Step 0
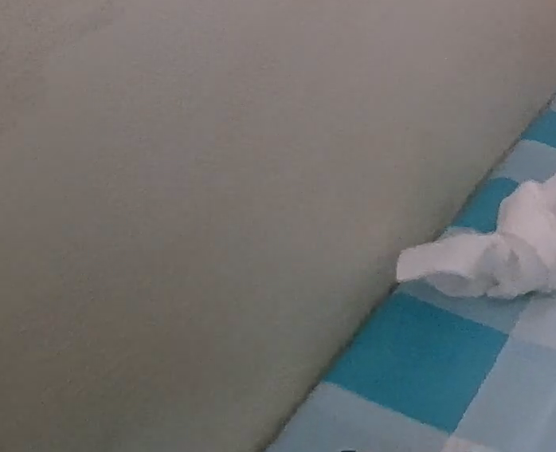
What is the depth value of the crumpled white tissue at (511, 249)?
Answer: around 22.3 cm
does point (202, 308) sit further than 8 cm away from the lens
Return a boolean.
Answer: true
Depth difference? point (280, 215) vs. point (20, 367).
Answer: around 6.1 cm
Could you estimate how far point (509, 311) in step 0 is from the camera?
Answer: around 22.9 cm
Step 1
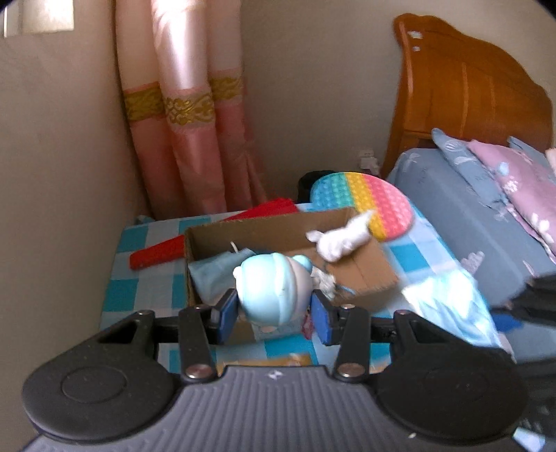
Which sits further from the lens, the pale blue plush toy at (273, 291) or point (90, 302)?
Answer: point (90, 302)
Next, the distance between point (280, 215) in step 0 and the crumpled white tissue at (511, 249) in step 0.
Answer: around 10.8 cm
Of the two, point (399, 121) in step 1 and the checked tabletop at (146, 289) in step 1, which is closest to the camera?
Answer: the checked tabletop at (146, 289) in step 1
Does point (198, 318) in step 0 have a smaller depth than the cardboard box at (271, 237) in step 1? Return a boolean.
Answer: true
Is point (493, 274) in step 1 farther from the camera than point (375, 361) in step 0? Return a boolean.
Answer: true
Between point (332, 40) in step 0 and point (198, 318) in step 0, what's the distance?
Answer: around 8.3 cm
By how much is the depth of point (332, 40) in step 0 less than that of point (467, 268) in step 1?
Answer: 50.0 cm
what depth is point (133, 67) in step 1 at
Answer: around 34.6 cm
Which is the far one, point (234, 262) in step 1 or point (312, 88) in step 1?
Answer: point (312, 88) in step 1
